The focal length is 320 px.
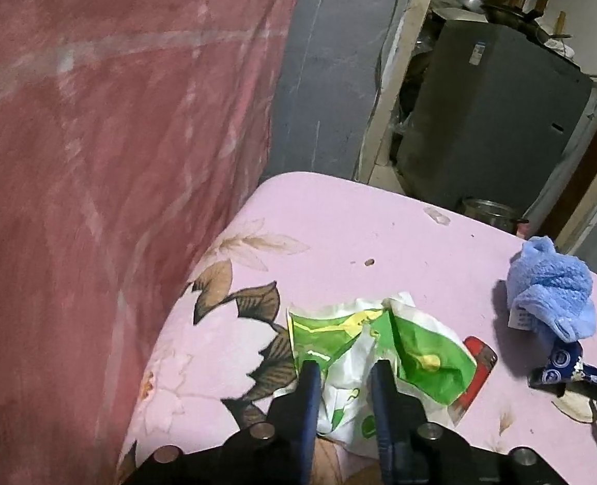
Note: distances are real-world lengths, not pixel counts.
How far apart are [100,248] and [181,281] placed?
0.397 ft

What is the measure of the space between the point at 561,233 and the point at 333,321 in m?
1.04

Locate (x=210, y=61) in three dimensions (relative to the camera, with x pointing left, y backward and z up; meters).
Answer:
(0.064, -0.189, 0.127)

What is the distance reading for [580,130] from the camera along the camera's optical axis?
2.713 ft

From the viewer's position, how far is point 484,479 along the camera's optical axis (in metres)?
0.05

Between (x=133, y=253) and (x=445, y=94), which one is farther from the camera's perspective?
(x=445, y=94)

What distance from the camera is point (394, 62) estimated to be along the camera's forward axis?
550mm

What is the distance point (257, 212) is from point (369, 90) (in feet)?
1.65

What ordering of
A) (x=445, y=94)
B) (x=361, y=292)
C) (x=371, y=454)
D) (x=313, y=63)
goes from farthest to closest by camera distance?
1. (x=445, y=94)
2. (x=313, y=63)
3. (x=361, y=292)
4. (x=371, y=454)

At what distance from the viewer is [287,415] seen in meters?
0.08

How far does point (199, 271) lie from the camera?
169mm

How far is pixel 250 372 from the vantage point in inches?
4.90

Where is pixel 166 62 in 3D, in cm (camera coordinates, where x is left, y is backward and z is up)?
(7.1, -13.6, 9.5)

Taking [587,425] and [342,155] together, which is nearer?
[587,425]

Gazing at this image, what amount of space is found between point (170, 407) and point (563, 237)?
3.671 feet

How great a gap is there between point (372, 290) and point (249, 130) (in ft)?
0.92

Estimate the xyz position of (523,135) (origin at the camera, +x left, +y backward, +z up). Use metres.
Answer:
(-0.808, -0.915, 0.440)

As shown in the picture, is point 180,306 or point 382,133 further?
point 382,133

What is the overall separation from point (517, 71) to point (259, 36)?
3.214ft

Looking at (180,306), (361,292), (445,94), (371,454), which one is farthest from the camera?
(445,94)

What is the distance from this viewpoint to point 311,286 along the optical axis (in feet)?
0.56

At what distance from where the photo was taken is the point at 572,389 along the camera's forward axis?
0.13 m

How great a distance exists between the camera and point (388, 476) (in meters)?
0.06
